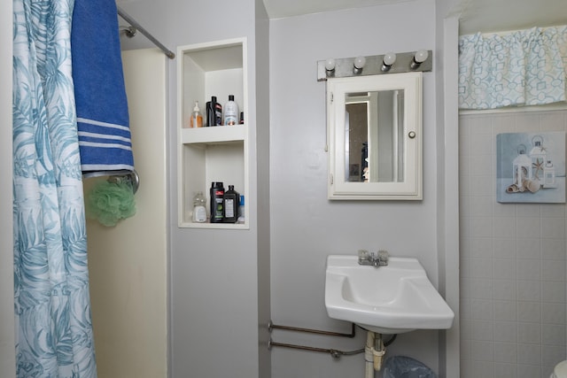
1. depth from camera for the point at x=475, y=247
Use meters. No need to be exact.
1.37 m
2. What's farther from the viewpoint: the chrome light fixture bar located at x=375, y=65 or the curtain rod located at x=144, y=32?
the chrome light fixture bar
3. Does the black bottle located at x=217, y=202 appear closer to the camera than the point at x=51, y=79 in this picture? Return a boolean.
false
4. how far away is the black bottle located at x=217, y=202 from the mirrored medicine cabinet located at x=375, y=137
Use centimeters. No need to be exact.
81 cm
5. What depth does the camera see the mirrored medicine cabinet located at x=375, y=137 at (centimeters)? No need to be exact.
135 cm
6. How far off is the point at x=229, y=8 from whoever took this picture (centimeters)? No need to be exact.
126 cm
